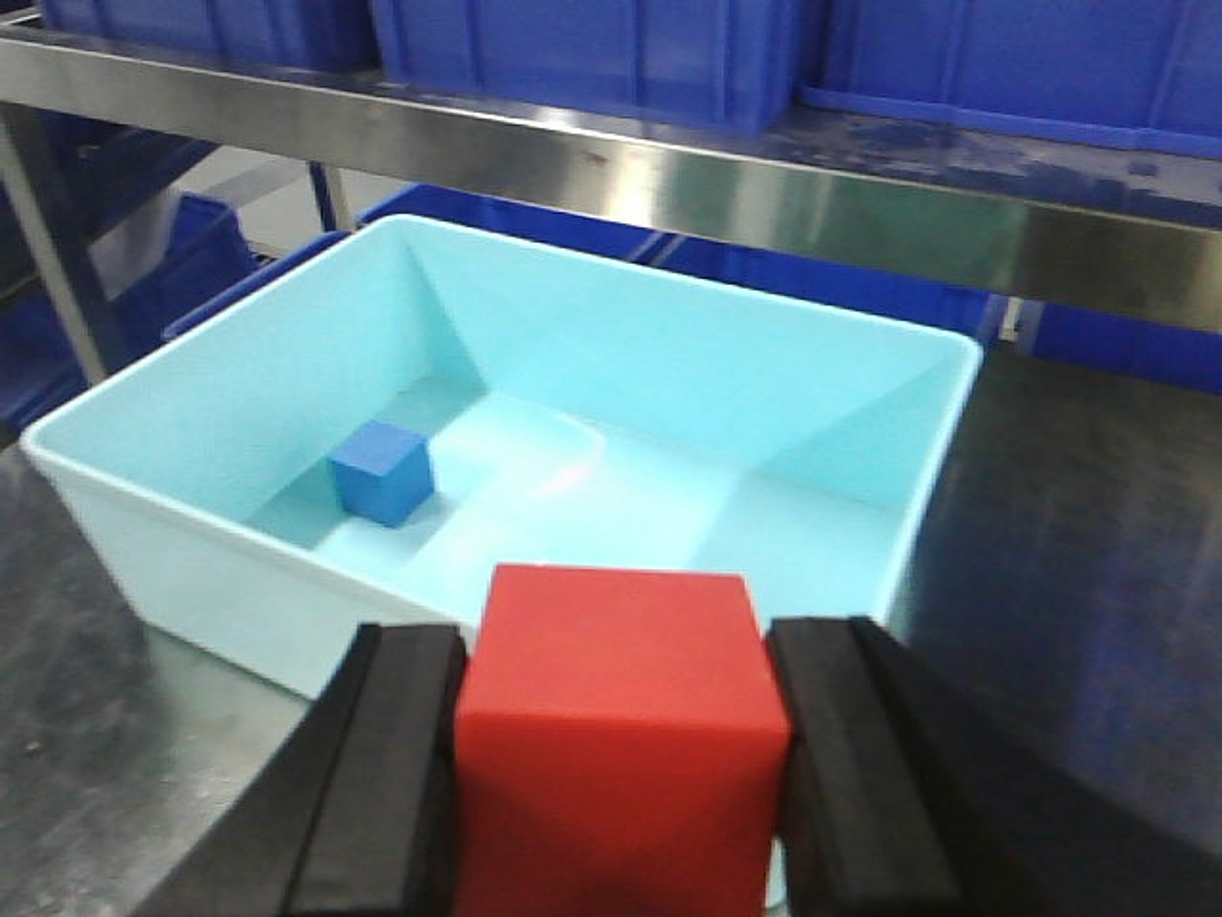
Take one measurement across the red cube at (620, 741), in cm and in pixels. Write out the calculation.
Actual span ≈ 3.3 cm
Edges: (457, 740), (787, 744)
Span in pixels = √((787 − 457)² + (744 − 740)²) = 330 px
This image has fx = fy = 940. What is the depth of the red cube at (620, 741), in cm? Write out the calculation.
Depth = focal length × actual span / span in pixels = 940 × 3.3 / 330 = 9.4 cm
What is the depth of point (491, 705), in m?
0.09
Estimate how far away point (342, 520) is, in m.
0.46
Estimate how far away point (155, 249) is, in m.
1.57
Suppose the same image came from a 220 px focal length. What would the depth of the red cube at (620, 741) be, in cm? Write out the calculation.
Depth = focal length × actual span / span in pixels = 220 × 3.3 / 330 = 2.2 cm
